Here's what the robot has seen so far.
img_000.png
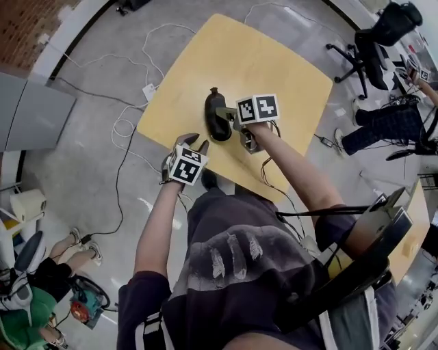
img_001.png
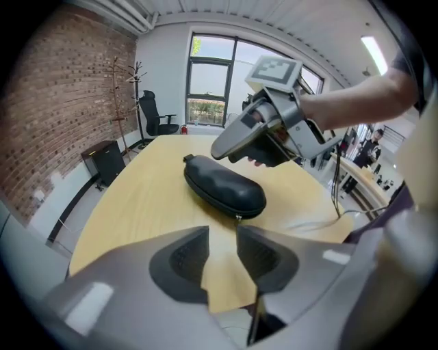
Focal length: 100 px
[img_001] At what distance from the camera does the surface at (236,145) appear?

0.14m.

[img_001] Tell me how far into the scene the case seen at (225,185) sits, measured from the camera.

0.14m.

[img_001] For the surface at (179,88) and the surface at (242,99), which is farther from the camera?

The surface at (242,99).

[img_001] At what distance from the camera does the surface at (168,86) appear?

1.55m.

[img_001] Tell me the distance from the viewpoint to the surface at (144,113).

1.35m.

